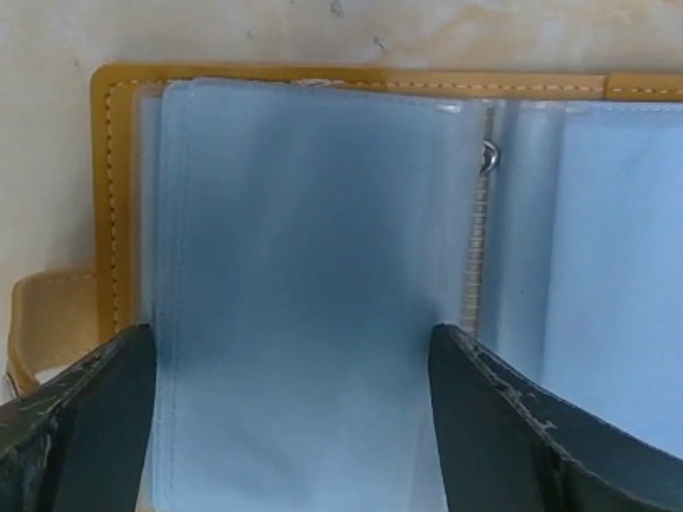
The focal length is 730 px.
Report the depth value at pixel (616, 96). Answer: 5.9 inches
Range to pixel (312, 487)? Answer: 6.2 inches
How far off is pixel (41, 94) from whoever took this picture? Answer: 5.6 inches
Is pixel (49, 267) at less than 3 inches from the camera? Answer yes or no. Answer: No
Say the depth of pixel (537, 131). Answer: 5.8 inches
